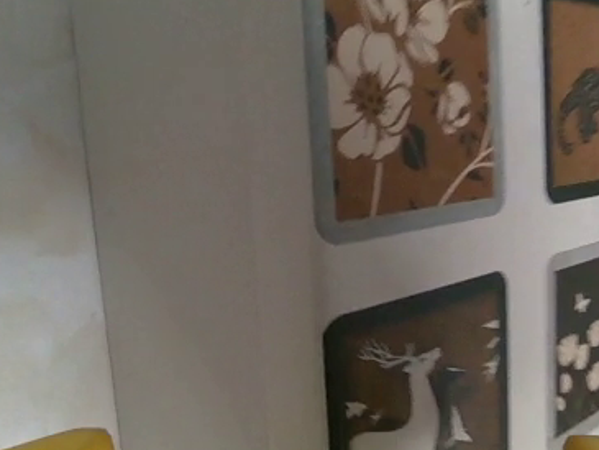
Prompt: Estimate depth: the point at [547, 115].
Response: 11.2 centimetres

Prompt: Estimate depth: the point at [20, 169].
Response: 14.1 centimetres

Prompt: Estimate depth: the point at [478, 326].
Response: 10.4 centimetres

Prompt: Estimate depth: the point at [194, 229].
Response: 10.8 centimetres

Prompt: Estimate depth: the point at [273, 283].
Response: 9.0 centimetres

Prompt: Estimate depth: the point at [376, 265].
Response: 8.9 centimetres

Prompt: How far do you reckon the point at [547, 115] is from the point at [478, 326]?
Response: 3.9 centimetres

